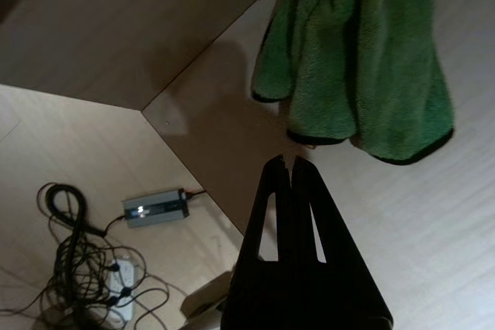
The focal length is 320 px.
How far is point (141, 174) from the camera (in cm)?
107.0
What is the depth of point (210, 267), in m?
1.080
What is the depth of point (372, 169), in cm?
26.0
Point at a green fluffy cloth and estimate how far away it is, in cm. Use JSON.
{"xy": [349, 61], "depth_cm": 20.6}
